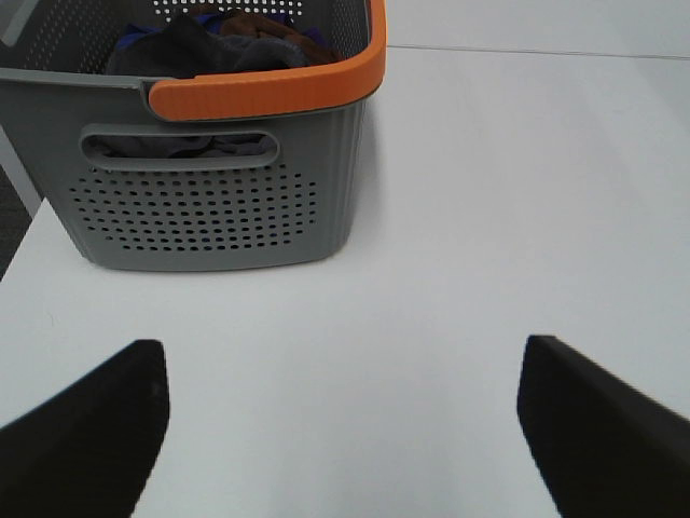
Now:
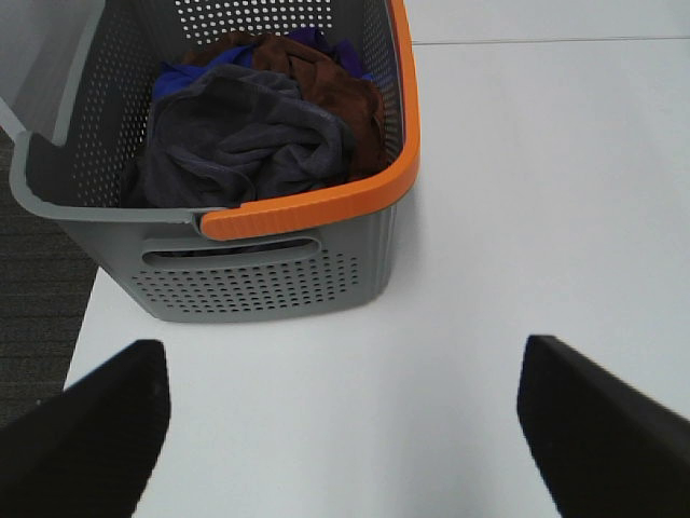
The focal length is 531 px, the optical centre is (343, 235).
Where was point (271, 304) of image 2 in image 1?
[221, 243]
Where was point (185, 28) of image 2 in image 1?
[155, 3]
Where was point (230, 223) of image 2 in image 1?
[182, 96]
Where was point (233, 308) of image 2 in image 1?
[179, 245]
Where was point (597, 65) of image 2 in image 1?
[554, 72]
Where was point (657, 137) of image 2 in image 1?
[612, 132]
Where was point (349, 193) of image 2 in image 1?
[312, 76]
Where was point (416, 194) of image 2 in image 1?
[380, 167]
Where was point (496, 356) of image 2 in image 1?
[459, 313]
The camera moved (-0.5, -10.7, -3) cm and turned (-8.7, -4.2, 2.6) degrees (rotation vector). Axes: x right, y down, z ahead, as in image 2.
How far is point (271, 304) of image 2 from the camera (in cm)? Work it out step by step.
Match in image 1: (221, 243)
Lens distortion: small
With the camera's turn undone = (221, 243) rotated by (8.7, 4.2, -2.6) degrees = (259, 167)
Parallax in y = 167 - 304 = -137 px
Pixels from centre = 167 - 235 = -68 px
Depth = (focal length × move down - pixels from centre × move ahead) / parallax = (531 × (-10.7) - (-68) × (-3)) / (-137) = (-5681.7 - 204) / (-137) = -5885.7 / (-137) = 43.0 cm
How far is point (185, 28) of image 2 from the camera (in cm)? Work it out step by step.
Match in image 1: (155, 3)
Lens distortion: small
With the camera's turn undone = (155, 3) rotated by (8.7, 4.2, -2.6) degrees = (172, -84)
Parallax in y = -84 - 28 = -112 px
Pixels from centre = -84 - 235 = -319 px
Depth = (focal length × move down - pixels from centre × move ahead) / parallax = (531 × (-10.7) - (-319) × (-3)) / (-112) = (-5681.7 - 957) / (-112) = -6638.7 / (-112) = 59.3 cm
